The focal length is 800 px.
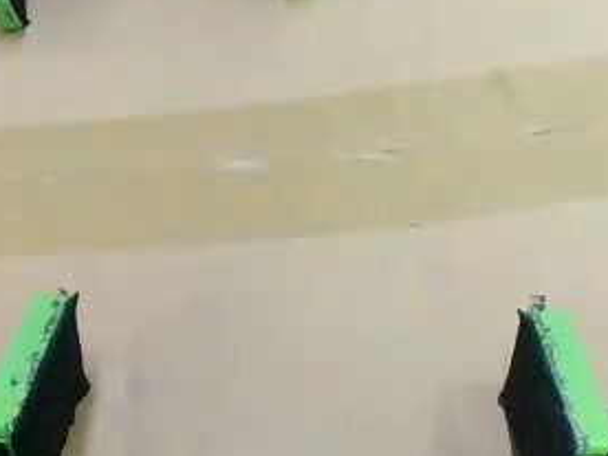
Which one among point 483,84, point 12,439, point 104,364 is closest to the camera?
point 12,439

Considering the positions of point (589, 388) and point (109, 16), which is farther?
point (109, 16)

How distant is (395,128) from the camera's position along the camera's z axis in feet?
0.665

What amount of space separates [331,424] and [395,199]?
0.059 m

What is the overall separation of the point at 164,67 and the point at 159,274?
0.233 feet

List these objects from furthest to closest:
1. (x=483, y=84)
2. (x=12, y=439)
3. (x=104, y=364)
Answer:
(x=483, y=84)
(x=104, y=364)
(x=12, y=439)

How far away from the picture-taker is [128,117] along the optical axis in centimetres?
20.8

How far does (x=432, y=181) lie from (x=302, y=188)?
0.031m

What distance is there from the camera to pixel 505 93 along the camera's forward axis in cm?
20.9

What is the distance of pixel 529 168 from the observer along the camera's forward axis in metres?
0.193

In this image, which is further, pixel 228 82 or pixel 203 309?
pixel 228 82

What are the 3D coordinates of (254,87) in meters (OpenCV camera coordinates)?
(-0.013, -0.038, 0.214)

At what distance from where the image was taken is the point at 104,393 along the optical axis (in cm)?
15.7

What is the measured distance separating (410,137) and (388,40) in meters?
0.039

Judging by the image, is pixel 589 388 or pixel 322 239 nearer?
pixel 589 388

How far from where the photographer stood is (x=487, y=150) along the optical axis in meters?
0.197

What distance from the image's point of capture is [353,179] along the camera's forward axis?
0.632ft

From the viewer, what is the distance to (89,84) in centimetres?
21.7

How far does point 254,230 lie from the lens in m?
0.184

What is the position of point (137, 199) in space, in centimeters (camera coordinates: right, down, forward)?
(-4.0, -0.7, 19.0)

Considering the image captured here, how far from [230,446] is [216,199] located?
2.49 inches

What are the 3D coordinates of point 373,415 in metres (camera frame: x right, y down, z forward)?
(0.014, 0.037, 0.154)
